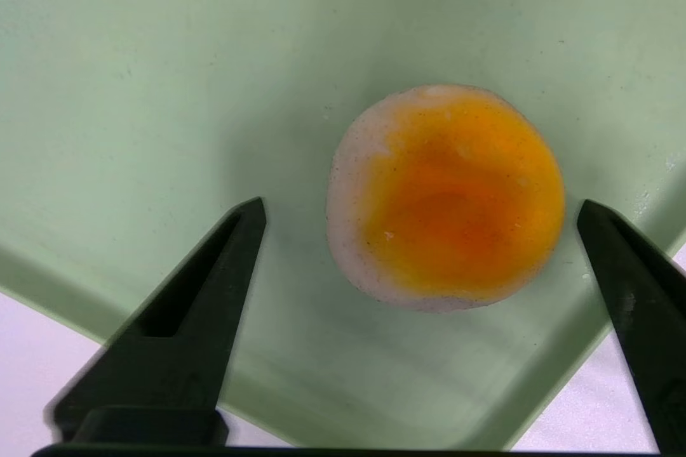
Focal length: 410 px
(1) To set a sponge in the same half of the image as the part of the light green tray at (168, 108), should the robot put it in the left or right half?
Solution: Left.
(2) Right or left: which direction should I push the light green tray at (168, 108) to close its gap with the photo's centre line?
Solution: Right.
